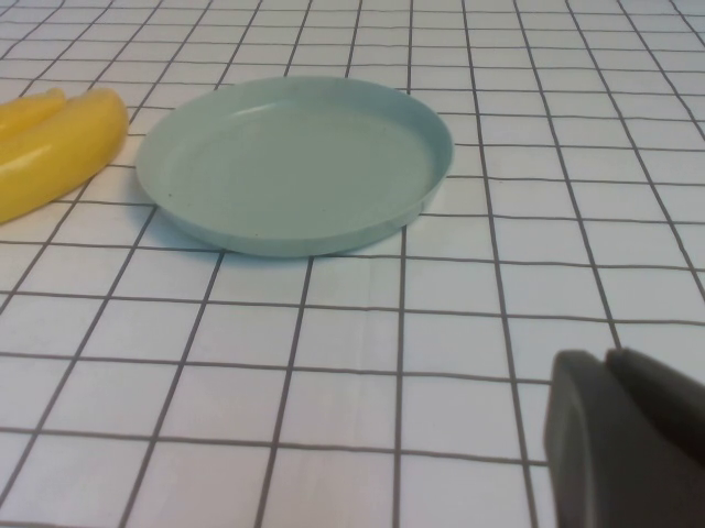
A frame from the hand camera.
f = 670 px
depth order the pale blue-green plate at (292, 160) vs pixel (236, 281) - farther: the pale blue-green plate at (292, 160)
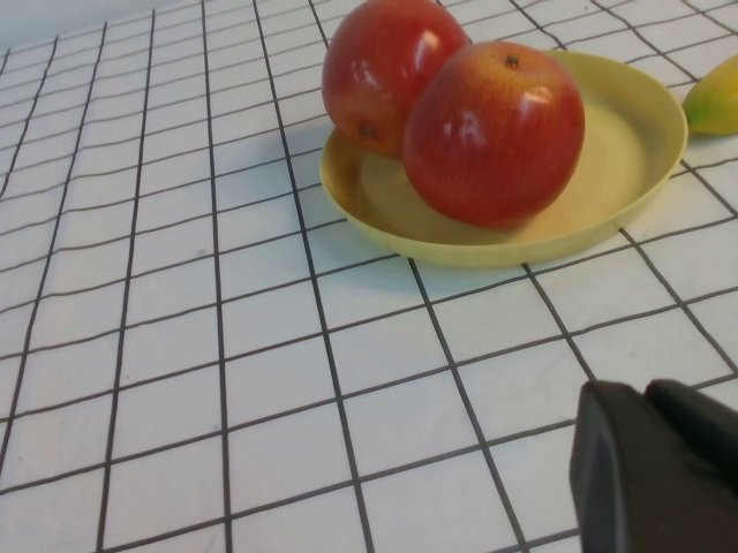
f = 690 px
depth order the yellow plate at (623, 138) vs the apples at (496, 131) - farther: the yellow plate
